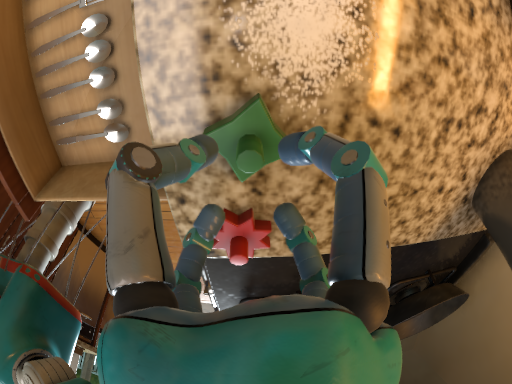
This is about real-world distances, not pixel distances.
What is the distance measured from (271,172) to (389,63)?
13.4cm

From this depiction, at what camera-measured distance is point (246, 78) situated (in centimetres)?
14.8

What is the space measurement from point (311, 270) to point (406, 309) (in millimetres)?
393

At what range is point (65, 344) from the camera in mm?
334

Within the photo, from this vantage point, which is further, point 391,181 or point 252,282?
point 252,282

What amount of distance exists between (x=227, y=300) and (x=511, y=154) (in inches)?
20.48

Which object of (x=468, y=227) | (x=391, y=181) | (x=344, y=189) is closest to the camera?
(x=344, y=189)

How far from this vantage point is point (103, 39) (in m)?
0.253

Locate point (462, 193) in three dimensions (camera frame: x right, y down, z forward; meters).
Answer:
(0.275, 0.002, 0.224)

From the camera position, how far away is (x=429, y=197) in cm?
22.5

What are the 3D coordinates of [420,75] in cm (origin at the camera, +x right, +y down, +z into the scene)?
(13.4, -9.5, 14.0)

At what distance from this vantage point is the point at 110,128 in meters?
0.348

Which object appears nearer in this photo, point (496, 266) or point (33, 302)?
point (33, 302)

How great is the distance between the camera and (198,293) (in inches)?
4.24

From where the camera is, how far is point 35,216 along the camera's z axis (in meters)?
1.074

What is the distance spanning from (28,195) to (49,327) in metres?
0.291

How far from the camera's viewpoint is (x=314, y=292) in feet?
0.333

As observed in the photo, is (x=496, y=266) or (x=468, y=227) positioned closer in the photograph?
(x=468, y=227)

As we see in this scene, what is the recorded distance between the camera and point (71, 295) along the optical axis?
1145 millimetres

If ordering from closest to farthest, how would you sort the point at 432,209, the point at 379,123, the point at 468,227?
the point at 379,123 < the point at 432,209 < the point at 468,227

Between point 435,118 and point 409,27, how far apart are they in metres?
0.089

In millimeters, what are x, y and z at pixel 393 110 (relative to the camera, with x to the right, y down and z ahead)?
(114, -68, 162)

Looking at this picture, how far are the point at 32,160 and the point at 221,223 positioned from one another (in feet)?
1.462
